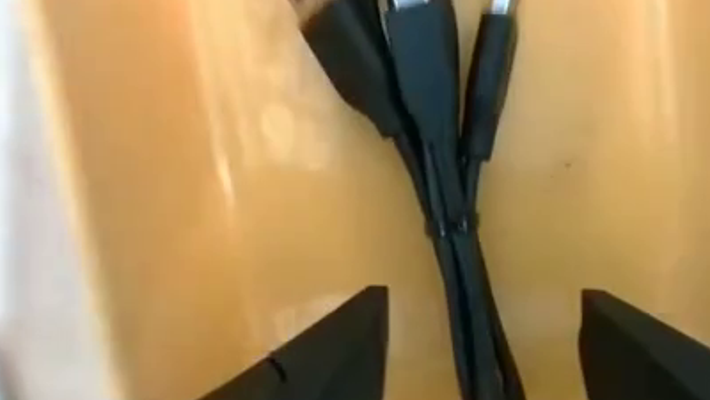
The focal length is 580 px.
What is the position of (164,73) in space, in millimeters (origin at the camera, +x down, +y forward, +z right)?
(-29, 141, -44)

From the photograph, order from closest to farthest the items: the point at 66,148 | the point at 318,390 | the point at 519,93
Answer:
1. the point at 318,390
2. the point at 66,148
3. the point at 519,93

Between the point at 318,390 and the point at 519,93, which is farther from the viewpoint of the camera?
the point at 519,93

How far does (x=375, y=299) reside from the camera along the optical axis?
0.098 m

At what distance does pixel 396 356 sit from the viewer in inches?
6.00

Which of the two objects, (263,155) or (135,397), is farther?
(263,155)

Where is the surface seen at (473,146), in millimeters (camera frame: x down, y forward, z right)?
(-12, 131, 28)

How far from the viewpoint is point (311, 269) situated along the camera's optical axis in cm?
15.1

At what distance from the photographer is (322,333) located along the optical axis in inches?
3.32

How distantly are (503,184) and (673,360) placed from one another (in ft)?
0.263

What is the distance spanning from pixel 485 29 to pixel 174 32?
0.243ft

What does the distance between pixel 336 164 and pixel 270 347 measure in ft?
0.168

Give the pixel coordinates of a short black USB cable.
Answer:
(432, 153)

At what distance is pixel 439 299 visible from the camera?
150 millimetres

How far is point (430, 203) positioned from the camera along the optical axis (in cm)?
13.2

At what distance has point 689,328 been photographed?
0.470ft

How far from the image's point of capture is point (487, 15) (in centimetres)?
13.2

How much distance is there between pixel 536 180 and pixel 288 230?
0.215 feet
